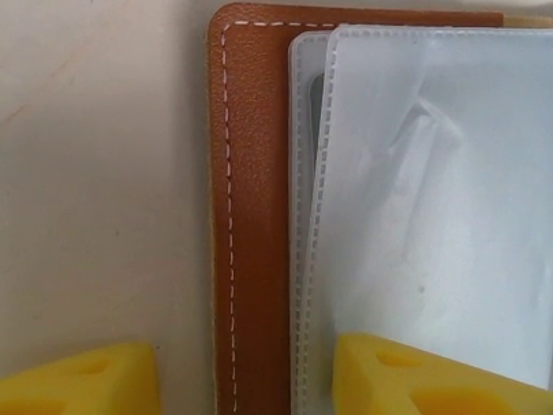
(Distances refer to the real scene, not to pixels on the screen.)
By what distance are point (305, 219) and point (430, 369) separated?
3.1 cm

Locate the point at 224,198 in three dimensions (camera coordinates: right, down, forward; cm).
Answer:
(-0.9, -0.2, 9.1)

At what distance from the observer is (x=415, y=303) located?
0.10 meters

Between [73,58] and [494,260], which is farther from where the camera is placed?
[494,260]

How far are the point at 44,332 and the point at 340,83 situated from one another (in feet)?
0.21

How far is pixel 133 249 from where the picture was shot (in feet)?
0.29

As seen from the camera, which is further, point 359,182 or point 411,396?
point 359,182

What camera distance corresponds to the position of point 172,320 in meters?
0.09

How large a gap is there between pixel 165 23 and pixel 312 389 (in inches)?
2.71

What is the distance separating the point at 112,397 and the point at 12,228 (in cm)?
3.1

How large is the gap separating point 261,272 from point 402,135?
0.04 metres

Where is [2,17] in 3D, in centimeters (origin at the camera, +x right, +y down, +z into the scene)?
(-4.2, -2.9, 7.7)

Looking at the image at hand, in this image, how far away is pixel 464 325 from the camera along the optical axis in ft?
0.36

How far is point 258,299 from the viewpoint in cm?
9.6

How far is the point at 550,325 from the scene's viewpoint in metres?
0.12

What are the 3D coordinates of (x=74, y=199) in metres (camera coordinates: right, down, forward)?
(-0.033, -0.001, 0.085)

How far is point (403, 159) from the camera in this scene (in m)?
0.10

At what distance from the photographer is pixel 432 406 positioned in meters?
0.07

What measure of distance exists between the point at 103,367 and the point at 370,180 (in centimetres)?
5.5

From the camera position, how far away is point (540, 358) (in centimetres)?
11.7
